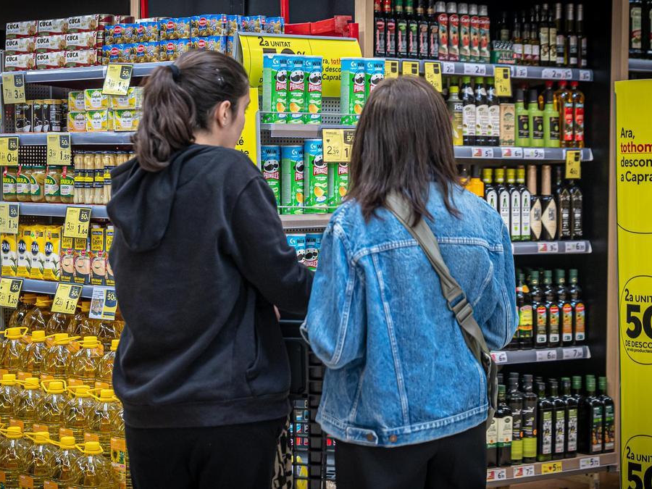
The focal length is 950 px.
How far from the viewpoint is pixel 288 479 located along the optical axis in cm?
252

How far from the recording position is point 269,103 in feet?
12.8

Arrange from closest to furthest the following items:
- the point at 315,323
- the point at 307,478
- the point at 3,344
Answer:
the point at 315,323 < the point at 307,478 < the point at 3,344

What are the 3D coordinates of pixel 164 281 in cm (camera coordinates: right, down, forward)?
(-38, 9, 223)

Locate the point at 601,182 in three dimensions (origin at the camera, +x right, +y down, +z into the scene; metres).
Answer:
(1.56, -0.35, 5.46)

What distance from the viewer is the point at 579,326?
18.2ft

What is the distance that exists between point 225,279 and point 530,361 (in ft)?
11.1

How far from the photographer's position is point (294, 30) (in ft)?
15.0

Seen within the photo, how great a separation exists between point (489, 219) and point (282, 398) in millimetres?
661

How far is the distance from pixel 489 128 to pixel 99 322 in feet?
7.53

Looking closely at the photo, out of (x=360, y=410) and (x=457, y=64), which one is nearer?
(x=360, y=410)

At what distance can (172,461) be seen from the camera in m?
2.25

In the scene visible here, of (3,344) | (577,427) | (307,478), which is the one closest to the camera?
(307,478)

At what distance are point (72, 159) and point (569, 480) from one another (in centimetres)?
354

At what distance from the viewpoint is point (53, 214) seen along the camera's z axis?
4459 mm

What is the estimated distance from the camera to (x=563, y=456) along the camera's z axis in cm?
538

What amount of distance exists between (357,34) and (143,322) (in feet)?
8.98

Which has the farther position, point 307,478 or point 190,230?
point 307,478

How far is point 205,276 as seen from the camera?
2209 mm

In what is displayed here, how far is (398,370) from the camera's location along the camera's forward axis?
7.22 feet

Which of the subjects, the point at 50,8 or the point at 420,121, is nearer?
the point at 420,121

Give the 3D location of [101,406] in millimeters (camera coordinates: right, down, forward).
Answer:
(-877, 635, 3702)

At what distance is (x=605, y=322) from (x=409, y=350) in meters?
3.53
